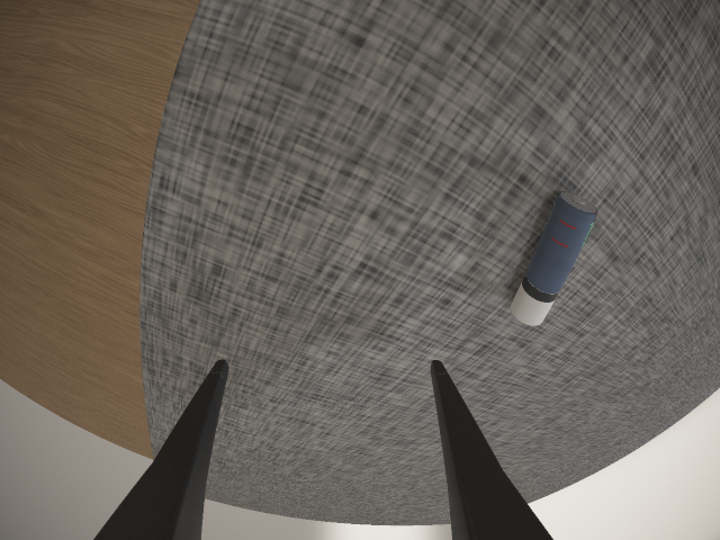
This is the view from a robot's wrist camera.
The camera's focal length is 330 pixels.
<question>I want to know how far the battery at (554, 257) is from the camera. (in inches) Reply in plain English.</question>
<answer>It's about 5 inches away.</answer>
<question>Of point (563, 276) and point (397, 52), which lies nearer to the camera? Reply in plain English.</question>
<answer>Point (397, 52), I think.</answer>
<question>Give me the depth of point (601, 304). (in inches) Reply in plain English.</question>
<answer>Point (601, 304) sits about 7 inches away.</answer>
